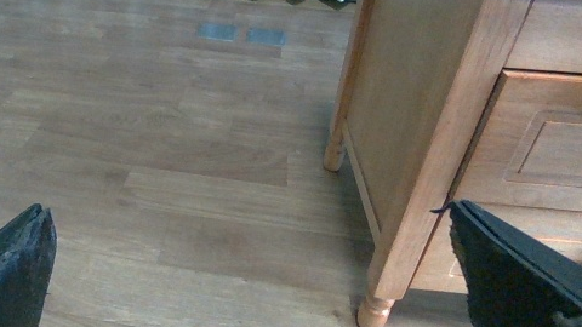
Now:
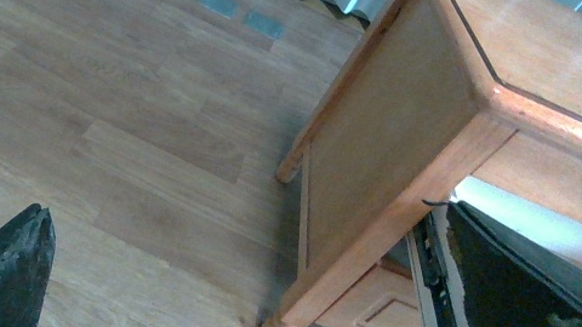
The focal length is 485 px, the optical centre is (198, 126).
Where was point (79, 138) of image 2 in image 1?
[121, 188]
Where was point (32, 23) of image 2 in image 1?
[49, 101]
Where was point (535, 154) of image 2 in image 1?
[562, 19]
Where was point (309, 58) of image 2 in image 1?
[321, 52]
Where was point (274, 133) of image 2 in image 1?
[310, 129]
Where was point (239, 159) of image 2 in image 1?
[283, 162]
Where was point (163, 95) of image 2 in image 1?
[190, 126]
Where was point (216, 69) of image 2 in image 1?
[234, 89]
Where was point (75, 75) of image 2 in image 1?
[102, 134]
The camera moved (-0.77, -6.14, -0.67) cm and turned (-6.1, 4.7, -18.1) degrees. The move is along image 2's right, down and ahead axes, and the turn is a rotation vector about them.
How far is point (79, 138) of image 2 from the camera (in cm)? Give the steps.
In image 1: (121, 188)
Lens distortion: small
With the camera's turn undone = (121, 188) rotated by (6.1, -4.7, 18.1) degrees = (73, 104)
Disparity in y = 104 - 138 = -34 px
Pixels from centre = 104 - 126 = -22 px
Depth = (focal length * move down - pixels from centre * move ahead) / disparity = (485 * (-6.14) - (-22) * (-0.67)) / (-34) = (-2977.9 - 14.74) / (-34) = -2992.64 / (-34) = 88.0 cm
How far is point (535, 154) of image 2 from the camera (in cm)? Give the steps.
In image 1: (562, 19)
Lens distortion: small
With the camera's turn undone = (562, 19) rotated by (6.1, -4.7, 18.1) degrees = (531, 81)
Disparity in y = 81 - 154 = -73 px
Pixels from centre = 81 - 126 = -45 px
Depth = (focal length * move down - pixels from centre * move ahead) / disparity = (485 * (-6.14) - (-45) * (-0.67)) / (-73) = (-2977.9 - 30.15) / (-73) = -3008.05 / (-73) = 41.2 cm
